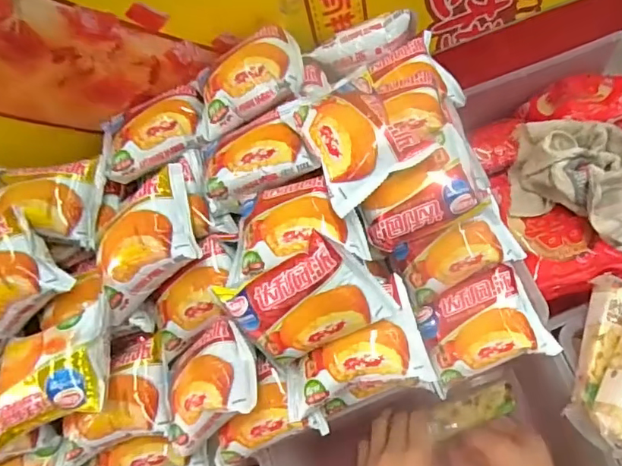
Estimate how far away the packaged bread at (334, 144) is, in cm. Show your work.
Edge pixels: (301, 99), (358, 205)
True size: about 8.3 cm
Size in pixels = sqrt((358 - 301)^2 + (205 - 99)^2) = 120 px
Focal length: about 510 px
Distance from the camera = focal length * true size / size in pixels = 510 * 8.3 / 120 = 35.3 cm
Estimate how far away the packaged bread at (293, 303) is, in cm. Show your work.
Edge pixels: (243, 334), (368, 269)
True size: about 9.5 cm
Size in pixels = sqrt((368 - 243)^2 + (334 - 269)^2) = 141 px
Distance from the camera = focal length * true size / size in pixels = 510 * 9.5 / 141 = 34.4 cm
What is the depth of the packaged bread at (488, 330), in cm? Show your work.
Edge pixels: (438, 391), (561, 348)
True size: about 10.0 cm
Size in pixels = sqrt((561 - 438)^2 + (391 - 348)^2) = 130 px
Distance from the camera = focal length * true size / size in pixels = 510 * 10.0 / 130 = 39.2 cm
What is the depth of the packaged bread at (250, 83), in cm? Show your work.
Edge pixels: (199, 125), (303, 66)
True size: about 9.5 cm
Size in pixels = sqrt((303 - 199)^2 + (125 - 66)^2) = 120 px
Distance from the camera = focal length * true size / size in pixels = 510 * 9.5 / 120 = 40.4 cm
